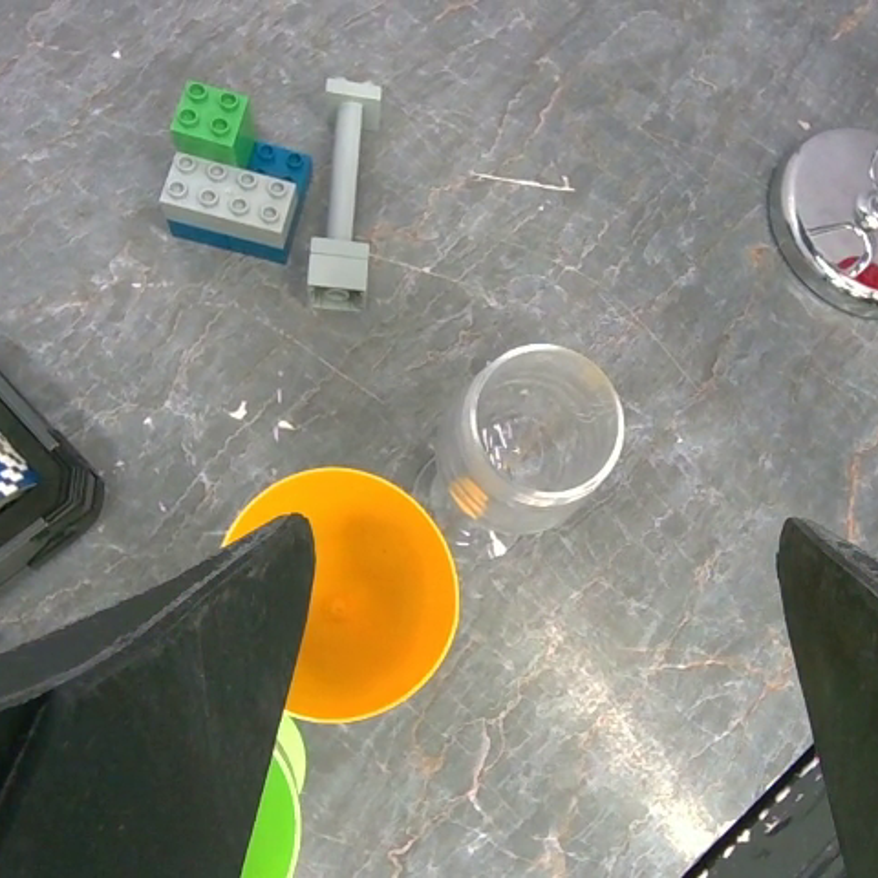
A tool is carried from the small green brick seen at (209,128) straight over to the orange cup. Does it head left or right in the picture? right
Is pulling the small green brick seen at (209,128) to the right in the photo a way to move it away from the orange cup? no
